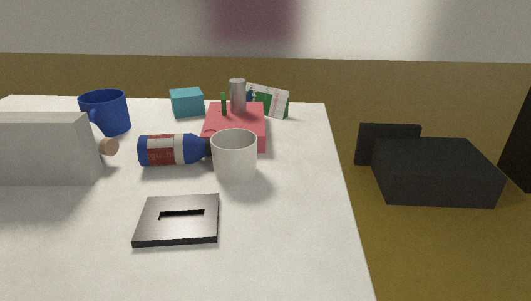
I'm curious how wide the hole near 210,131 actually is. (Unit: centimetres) 2
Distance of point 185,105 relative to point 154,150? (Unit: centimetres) 22
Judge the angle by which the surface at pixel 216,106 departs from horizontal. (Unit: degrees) 0
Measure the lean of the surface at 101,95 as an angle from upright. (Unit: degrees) 1
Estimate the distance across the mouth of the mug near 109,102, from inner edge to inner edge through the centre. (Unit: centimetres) 8
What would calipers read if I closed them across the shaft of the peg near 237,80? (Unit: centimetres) 3
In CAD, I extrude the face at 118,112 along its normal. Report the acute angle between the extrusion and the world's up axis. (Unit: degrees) 89
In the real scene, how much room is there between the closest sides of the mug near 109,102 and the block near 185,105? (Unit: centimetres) 9
